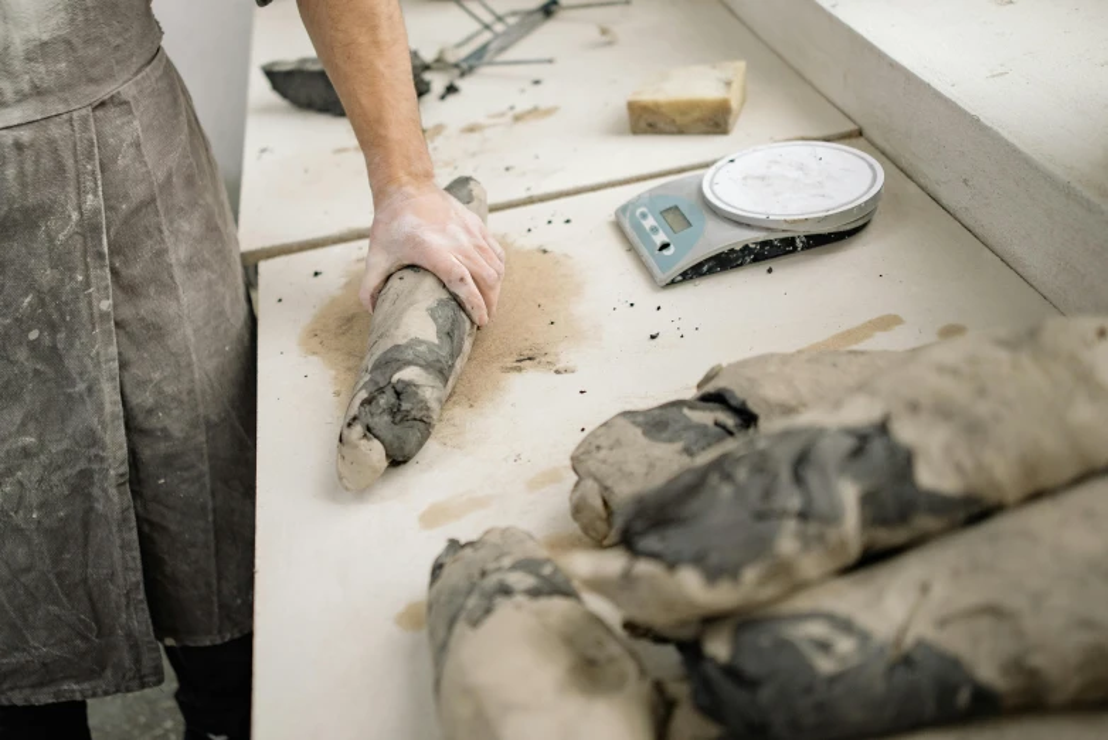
how far away is the spot at pixel (183, 610) from the camera in this shot
Report lengths in centimetres.
=> 124.4
how far is the white round scale plate seen at (795, 186) from the rolled clay cylinder seen at (703, 425) in real life
Report lengths in centimetres.
=> 31.3
How much depth separates the rolled clay cylinder seen at (703, 425) from the digital scale seen at (751, 210)? Report lengths in centimetres.
=> 21.1
Could you estimate how far the spot at pixel (840, 496) is from the camera? Report lengths in centimetres.
=> 81.4
ok so the white round scale plate seen at (795, 186) and the spot at pixel (867, 617), which one is further away from the camera in this shot
=> white round scale plate seen at (795, 186)
